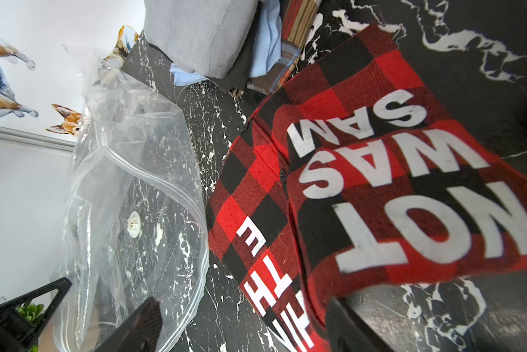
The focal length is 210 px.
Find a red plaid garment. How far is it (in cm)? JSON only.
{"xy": [360, 195], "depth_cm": 11.7}
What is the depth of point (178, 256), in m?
0.368
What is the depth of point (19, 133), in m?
0.733
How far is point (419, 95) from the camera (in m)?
0.160
